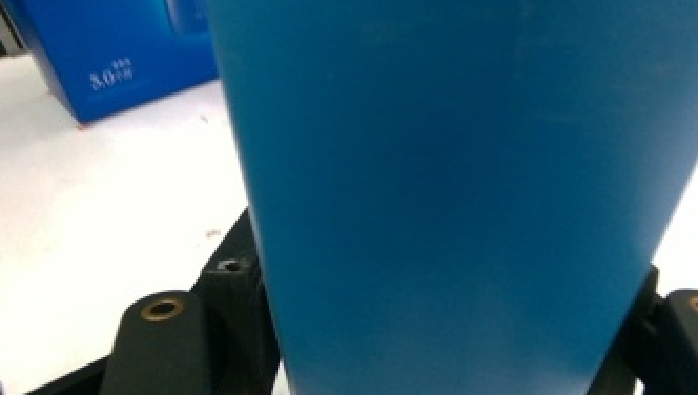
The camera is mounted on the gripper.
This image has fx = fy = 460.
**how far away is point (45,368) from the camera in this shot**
200mm

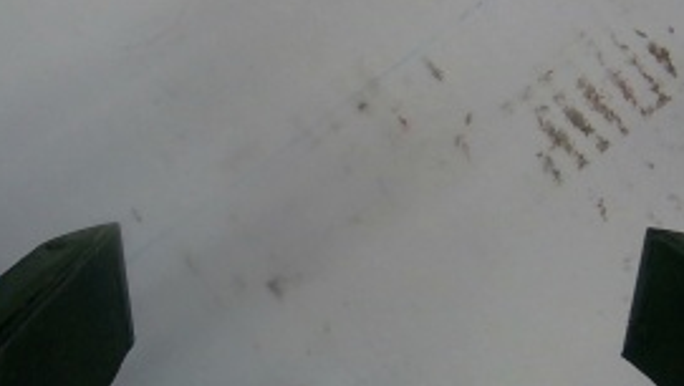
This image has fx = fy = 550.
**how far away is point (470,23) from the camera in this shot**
218mm

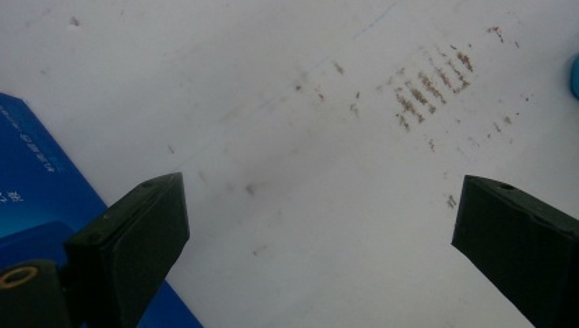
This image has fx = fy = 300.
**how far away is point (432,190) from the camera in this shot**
212mm

